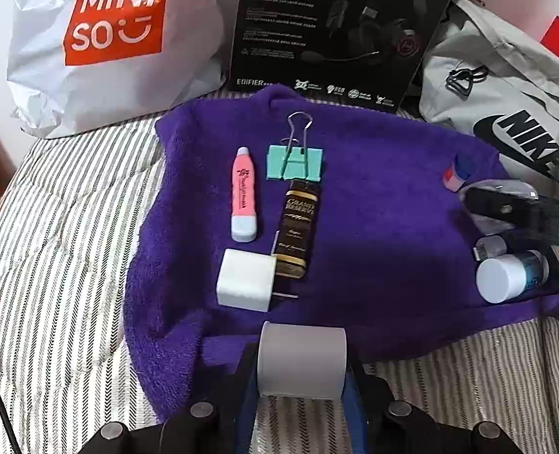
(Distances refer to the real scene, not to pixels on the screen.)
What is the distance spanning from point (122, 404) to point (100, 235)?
0.118 metres

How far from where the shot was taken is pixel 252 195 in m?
0.208

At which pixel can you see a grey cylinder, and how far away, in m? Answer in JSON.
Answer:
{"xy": [302, 360], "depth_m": 0.097}

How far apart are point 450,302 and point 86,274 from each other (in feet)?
0.853

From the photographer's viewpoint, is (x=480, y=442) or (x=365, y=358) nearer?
(x=480, y=442)

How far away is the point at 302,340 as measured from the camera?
102 millimetres

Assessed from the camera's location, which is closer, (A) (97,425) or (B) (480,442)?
(B) (480,442)

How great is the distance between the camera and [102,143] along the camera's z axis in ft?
0.826

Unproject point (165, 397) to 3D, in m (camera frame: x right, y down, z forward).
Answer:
(-0.048, 0.067, 0.103)

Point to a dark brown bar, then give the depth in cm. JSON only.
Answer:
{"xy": [297, 229], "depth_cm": 19.7}

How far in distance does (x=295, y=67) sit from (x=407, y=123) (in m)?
0.134

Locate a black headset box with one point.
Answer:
(343, 13)

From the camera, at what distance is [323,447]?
0.129m

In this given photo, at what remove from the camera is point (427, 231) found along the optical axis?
229 mm

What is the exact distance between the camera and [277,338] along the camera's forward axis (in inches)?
4.03

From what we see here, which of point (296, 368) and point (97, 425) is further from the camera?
point (97, 425)

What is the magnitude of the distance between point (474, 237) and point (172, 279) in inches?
9.88

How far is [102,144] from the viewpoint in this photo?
0.251 metres

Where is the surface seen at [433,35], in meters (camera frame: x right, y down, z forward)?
(0.164, -0.227, 0.259)

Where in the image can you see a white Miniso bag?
(107, 33)

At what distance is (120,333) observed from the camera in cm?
15.5

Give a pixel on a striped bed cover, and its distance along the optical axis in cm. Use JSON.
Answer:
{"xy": [58, 254], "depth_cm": 17.9}

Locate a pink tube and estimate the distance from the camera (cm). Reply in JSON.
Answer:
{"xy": [245, 193], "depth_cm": 20.7}
